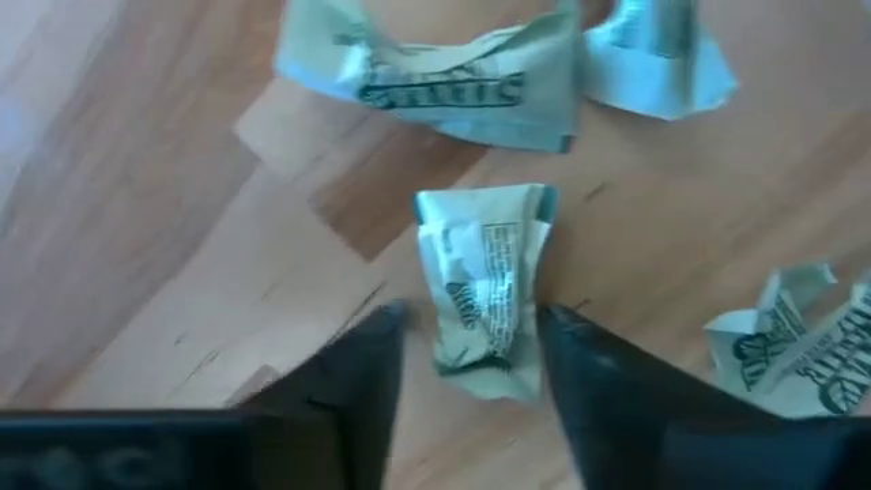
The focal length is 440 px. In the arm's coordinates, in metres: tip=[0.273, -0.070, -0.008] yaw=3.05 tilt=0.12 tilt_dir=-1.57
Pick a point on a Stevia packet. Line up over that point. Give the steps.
Stevia packet: pixel (483, 291)
Where the gripper would land: (479, 325)
Error right in the picture ~ 0.000 m
Error up in the picture ~ 0.013 m
Picture right, in the arm's axes = (cos(yaw), sin(yaw)) = (cos(3.05), sin(3.05)) = (-0.996, 0.091)
Picture up, in the arm's axes = (-sin(yaw), cos(yaw)) = (-0.091, -0.996)
Move = error right * picture right + error up * picture up = 0.000 * (-0.996, 0.091) + 0.013 * (-0.091, -0.996) = (-0.001, -0.013) m
Goal = tip + move = (0.273, -0.070) + (-0.001, -0.013) = (0.272, -0.083) m
Distance to move = sqrt((-0.001)**2 + (-0.013)**2) = 0.013 m
Lined up before moving (within 0.02 m)? 0.013 < 0.02, so yes
